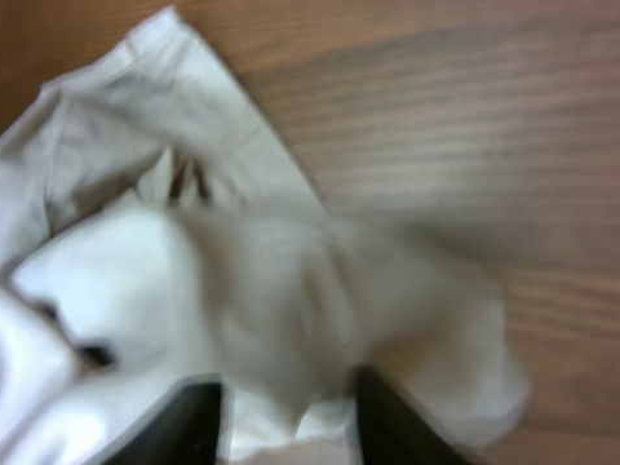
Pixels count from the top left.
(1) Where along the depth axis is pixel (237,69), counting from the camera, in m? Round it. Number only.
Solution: 0.25
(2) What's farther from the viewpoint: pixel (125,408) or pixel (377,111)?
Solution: pixel (377,111)
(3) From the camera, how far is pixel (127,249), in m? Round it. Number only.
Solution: 0.21
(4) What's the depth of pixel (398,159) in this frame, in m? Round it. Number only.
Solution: 0.23
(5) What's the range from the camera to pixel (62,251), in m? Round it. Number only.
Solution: 0.21
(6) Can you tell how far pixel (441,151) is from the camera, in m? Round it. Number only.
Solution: 0.22
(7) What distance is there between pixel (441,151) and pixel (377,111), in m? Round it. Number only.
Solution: 0.04
